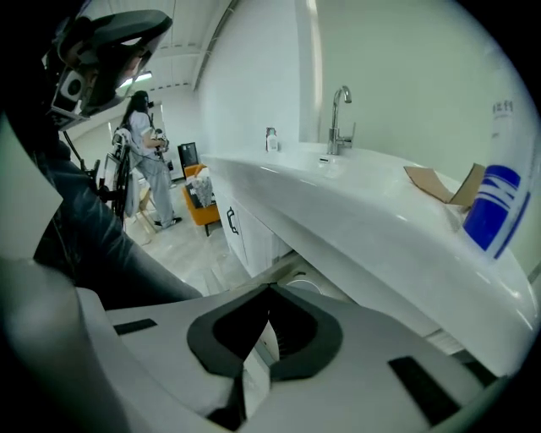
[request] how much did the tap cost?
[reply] can't tell from the photo
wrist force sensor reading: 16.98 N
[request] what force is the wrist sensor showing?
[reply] 16.98 N
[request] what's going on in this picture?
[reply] a gripper is in front of a white sink counter with a tap and a few items on it, while a person stands in the background of a bright room.
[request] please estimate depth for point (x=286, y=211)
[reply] 137 mm
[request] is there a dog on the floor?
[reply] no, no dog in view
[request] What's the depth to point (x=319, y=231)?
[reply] 106 mm
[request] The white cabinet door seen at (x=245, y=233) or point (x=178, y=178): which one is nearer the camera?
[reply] the white cabinet door seen at (x=245, y=233)
